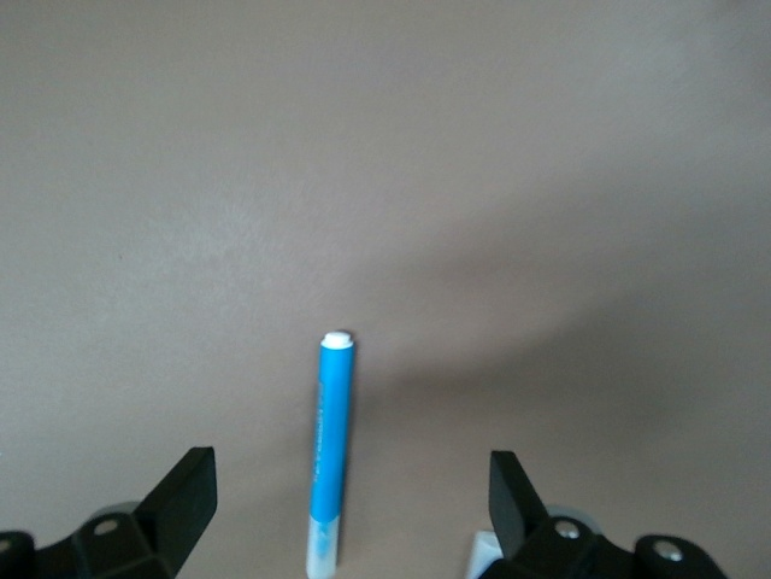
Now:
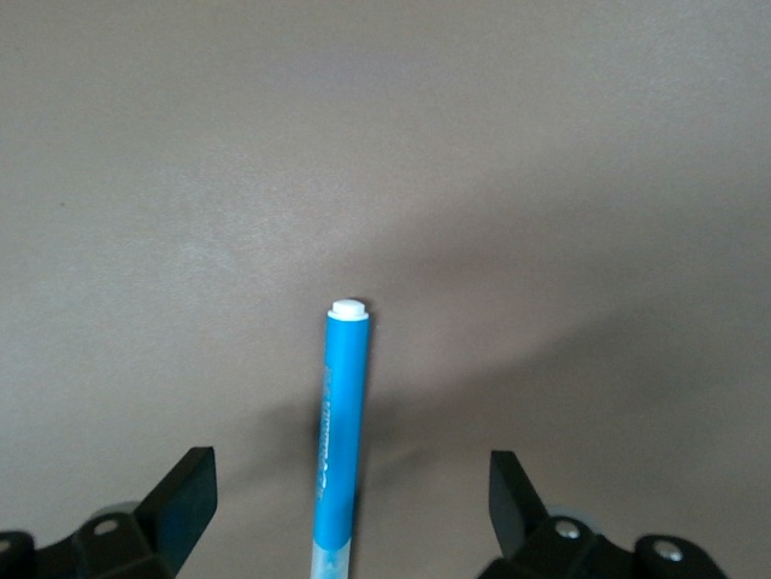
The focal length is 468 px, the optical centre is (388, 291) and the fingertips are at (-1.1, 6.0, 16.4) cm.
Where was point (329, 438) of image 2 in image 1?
[322, 437]
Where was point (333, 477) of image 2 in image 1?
[325, 466]
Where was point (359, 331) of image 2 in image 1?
[346, 357]
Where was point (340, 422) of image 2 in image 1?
[330, 426]
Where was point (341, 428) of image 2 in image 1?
[331, 431]
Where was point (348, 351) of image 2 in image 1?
[338, 372]
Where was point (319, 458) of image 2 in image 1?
[314, 451]
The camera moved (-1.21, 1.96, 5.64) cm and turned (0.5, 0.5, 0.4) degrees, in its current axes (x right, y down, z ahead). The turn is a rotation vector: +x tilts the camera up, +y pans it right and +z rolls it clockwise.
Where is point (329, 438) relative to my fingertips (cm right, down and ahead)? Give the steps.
In image 1: (322, 437)
Lens distortion: small
With the camera's turn undone = (322, 437) rotated by (-0.5, -0.5, -0.4) degrees = (319, 442)
Parallax in x = 319 − 329 = -10 px
Pixels from centre = 319 − 388 = -69 px
Depth = (focal length × move right − pixels from centre × move ahead) ÷ parallax = (468 × (-1.21) − (-69) × 5.64) ÷ (-10) = (-566.28 − (-389.16)) ÷ (-10) = -177.12 ÷ (-10) = 17.7 cm
Right of the camera = (x − centre x) × depth ÷ focal length = (329 − 388) × 17.7 ÷ 468 = -2.2 cm
Down from the camera = (y − centre y) × depth ÷ focal length = (438 − 291) × 17.7 ÷ 468 = 5.6 cm
Offset = (right, down, depth) − fingertips = (-2.2, 5.6, 17.7) − (-1.1, 6.0, 16.4) = (-1.1, -0.4, 1.3) cm
Would the fingertips close on that exact spot? maybe
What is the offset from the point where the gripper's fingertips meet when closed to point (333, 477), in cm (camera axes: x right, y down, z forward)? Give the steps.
In image 1: (325, 466)
Lens distortion: small
With the camera's turn undone = (325, 466) rotated by (-0.5, -0.5, -0.4) degrees = (322, 471)
Parallax in x = 322 − 333 = -11 px
Pixels from centre = 322 − 388 = -66 px
Depth = (focal length × move right − pixels from centre × move ahead) ÷ parallax = (468 × (-1.21) − (-66) × 5.64) ÷ (-11) = (-566.28 − (-372.24)) ÷ (-11) = -194.04 ÷ (-11) = 17.6 cm
Right of the camera = (x − centre x) × depth ÷ focal length = (333 − 388) × 17.6 ÷ 468 = -2.1 cm
Down from the camera = (y − centre y) × depth ÷ focal length = (477 − 291) × 17.6 ÷ 468 = 7.0 cm
Offset = (right, down, depth) − fingertips = (-2.1, 7.0, 17.6) − (-1.1, 6.0, 16.4) = (-1.0, 1.0, 1.2) cm
Would the fingertips close on that exact spot? maybe
